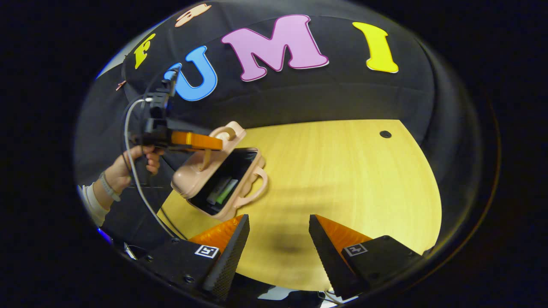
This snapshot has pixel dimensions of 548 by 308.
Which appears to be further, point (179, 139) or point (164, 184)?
point (164, 184)

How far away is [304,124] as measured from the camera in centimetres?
69.5

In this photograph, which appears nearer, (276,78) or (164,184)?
(276,78)

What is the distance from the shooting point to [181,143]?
218 mm

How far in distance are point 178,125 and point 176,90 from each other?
345 millimetres

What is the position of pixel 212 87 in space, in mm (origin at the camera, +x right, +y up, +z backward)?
(-310, 398, -547)

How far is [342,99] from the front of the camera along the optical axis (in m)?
0.50

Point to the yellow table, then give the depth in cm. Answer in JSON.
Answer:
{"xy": [342, 171], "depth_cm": 42.2}

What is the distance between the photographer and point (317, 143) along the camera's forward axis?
1.846ft

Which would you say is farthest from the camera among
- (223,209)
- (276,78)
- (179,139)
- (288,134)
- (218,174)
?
(288,134)

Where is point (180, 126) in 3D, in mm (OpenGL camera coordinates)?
(-708, 262, -817)

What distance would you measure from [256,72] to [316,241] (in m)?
0.63

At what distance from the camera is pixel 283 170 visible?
19.88 inches

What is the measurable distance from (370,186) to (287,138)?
0.44 metres

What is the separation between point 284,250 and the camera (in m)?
0.28

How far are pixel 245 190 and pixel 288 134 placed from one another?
0.39 metres

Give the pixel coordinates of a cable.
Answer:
(137, 179)

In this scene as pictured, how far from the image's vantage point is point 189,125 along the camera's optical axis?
820mm

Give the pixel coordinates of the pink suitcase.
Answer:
(195, 173)

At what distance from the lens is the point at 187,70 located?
0.45m
